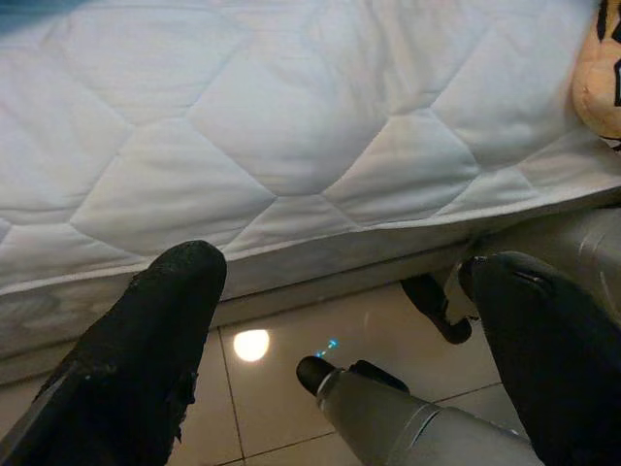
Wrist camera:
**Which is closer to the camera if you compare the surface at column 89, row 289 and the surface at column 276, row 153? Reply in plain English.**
Of the surface at column 89, row 289 and the surface at column 276, row 153, the shallower in depth is the surface at column 276, row 153.

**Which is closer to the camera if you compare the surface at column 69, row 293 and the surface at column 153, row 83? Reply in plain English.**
Of the surface at column 69, row 293 and the surface at column 153, row 83, the shallower in depth is the surface at column 153, row 83.

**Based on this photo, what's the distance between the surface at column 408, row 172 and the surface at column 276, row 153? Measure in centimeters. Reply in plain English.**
The surface at column 408, row 172 and the surface at column 276, row 153 sit about 10.3 centimeters from each other.

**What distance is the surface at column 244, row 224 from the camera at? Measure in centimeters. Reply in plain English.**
The surface at column 244, row 224 is at a depth of 30.2 centimeters.

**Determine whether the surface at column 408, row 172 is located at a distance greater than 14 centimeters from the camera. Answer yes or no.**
Yes

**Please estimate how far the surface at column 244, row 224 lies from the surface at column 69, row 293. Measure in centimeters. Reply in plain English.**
The surface at column 244, row 224 and the surface at column 69, row 293 are 16.5 centimeters apart.

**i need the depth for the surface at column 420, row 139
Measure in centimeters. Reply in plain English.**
The camera is separated from the surface at column 420, row 139 by 29.6 centimeters.

